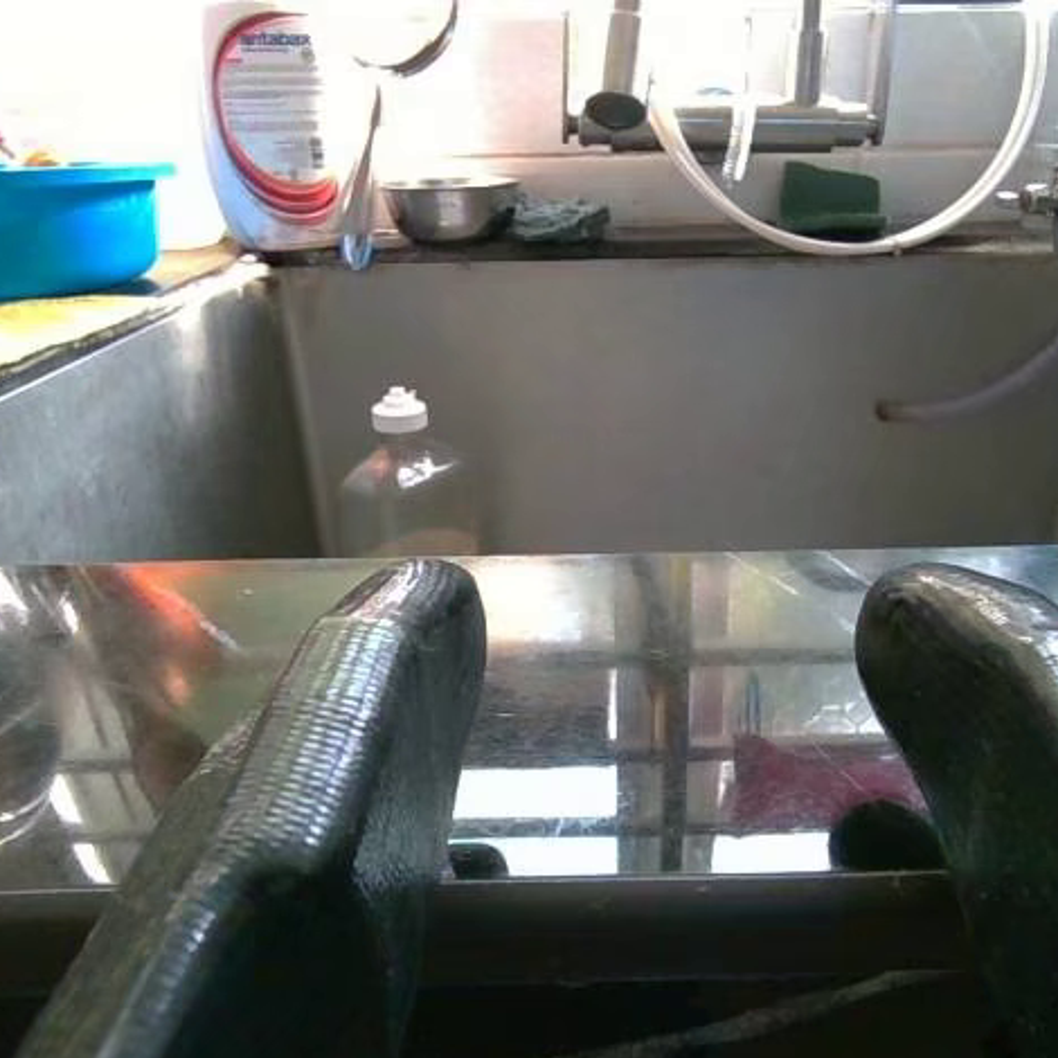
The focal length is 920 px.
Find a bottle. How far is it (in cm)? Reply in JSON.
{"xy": [406, 500], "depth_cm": 48.1}
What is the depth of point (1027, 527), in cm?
60.0
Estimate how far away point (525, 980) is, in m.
0.097
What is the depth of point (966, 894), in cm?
8.3
